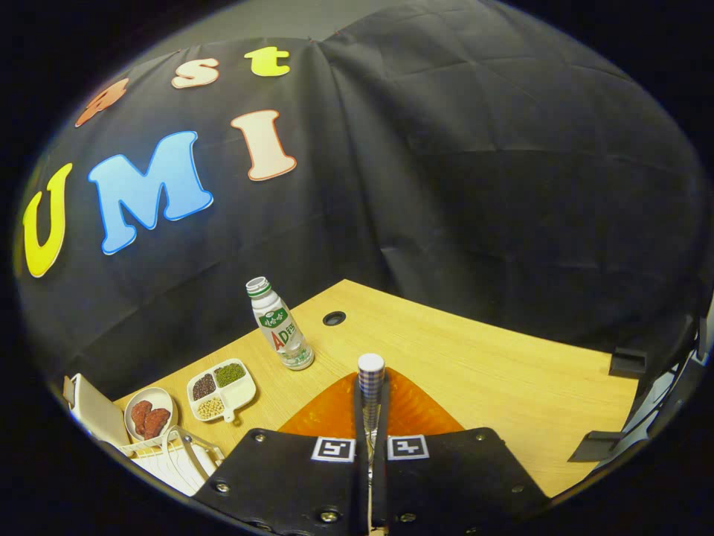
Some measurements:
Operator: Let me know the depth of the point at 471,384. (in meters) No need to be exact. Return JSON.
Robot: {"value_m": 0.29}
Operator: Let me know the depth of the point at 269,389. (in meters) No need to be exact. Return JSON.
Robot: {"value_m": 0.36}
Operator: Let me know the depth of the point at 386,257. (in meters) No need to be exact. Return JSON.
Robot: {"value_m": 0.90}
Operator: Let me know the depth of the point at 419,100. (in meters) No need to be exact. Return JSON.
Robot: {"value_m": 0.56}
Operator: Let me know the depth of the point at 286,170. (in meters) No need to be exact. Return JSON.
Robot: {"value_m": 0.72}
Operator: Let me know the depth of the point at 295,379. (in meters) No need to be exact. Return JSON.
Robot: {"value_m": 0.38}
